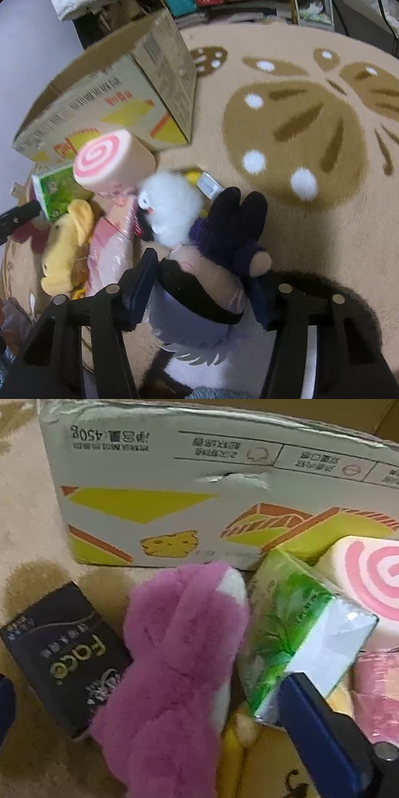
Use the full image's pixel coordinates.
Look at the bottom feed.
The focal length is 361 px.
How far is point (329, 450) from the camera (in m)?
0.11
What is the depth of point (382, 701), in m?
0.15
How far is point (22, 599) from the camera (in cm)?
18.9
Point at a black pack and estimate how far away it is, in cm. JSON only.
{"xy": [64, 659], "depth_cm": 15.4}
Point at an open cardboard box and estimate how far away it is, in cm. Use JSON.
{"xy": [210, 454], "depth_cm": 11.6}
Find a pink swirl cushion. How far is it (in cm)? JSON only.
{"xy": [386, 583], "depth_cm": 14.7}
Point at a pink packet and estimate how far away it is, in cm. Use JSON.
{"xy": [386, 687], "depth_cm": 15.8}
